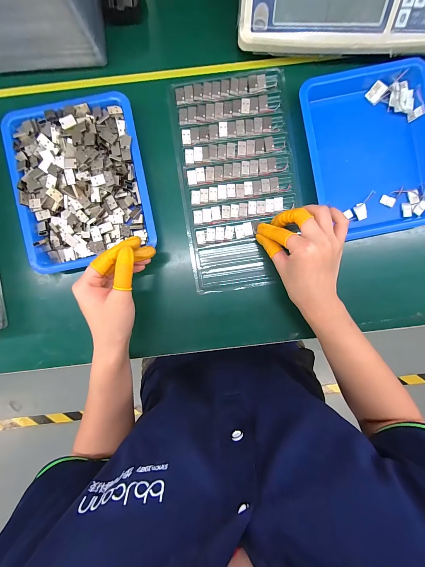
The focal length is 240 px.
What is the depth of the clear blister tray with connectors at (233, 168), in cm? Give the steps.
Opposite edges: (225, 75), (251, 288)
Real span ≈ 30.1 cm
Span in the image = √((251 - 225)² + (288 - 75)²) = 215 px
Depth = focal length × real span / span in the image = 240 × 30.1 / 215 = 33.6 cm
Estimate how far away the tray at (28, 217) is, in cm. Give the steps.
Opposite edges: (55, 102), (87, 266)
Real span ≈ 22.6 cm
Span in the image = √((87 - 55)² + (266 - 102)²) = 167 px
Depth = focal length × real span / span in the image = 240 × 22.6 / 167 = 32.5 cm
